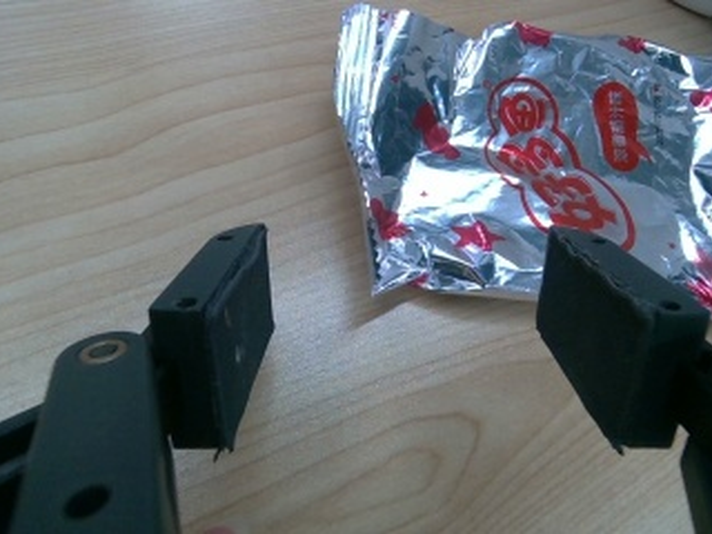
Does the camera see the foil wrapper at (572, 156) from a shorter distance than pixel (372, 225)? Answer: no
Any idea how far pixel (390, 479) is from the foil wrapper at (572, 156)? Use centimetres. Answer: roughly 12 cm
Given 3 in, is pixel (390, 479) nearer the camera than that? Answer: no
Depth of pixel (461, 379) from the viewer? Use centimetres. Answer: roughly 12 cm
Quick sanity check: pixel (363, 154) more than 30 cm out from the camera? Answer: no
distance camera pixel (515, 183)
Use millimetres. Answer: roughly 149 mm
